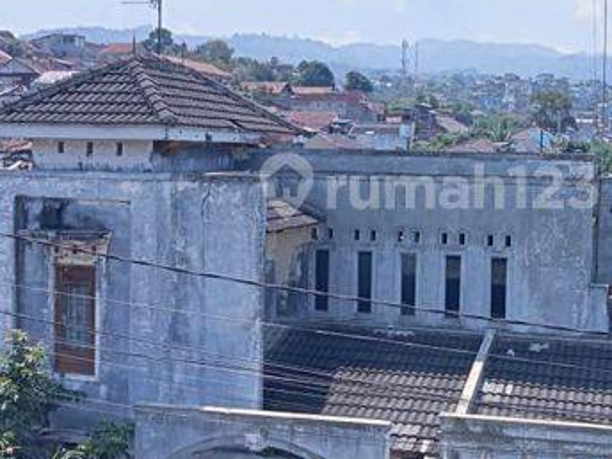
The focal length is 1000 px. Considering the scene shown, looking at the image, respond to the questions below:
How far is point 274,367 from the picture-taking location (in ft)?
58.8

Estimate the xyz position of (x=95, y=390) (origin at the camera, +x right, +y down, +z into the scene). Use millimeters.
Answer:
(-3206, 2467, 16031)

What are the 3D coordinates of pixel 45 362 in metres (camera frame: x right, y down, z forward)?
(-3.89, 1.99, 15.80)

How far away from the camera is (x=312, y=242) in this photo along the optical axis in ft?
68.0

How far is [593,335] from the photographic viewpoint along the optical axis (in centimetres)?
1850

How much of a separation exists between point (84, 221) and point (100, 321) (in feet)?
5.09

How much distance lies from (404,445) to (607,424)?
313 centimetres

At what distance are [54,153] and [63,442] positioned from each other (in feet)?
14.5

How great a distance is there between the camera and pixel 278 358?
18.5m

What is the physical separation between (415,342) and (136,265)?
596 cm

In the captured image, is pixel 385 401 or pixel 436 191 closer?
pixel 385 401

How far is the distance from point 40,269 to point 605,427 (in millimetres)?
8902

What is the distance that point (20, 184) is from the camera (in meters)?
16.2

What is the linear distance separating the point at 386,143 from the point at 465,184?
2697 centimetres

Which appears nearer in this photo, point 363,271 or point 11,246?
point 11,246

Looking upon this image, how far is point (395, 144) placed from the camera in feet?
138

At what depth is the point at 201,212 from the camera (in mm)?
15275

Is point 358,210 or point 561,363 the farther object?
point 358,210

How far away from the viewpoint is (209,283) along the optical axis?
15.3 m

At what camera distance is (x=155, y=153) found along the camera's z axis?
15.7 m

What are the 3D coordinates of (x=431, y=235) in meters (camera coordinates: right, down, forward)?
(2.53, 0.13, 20.04)
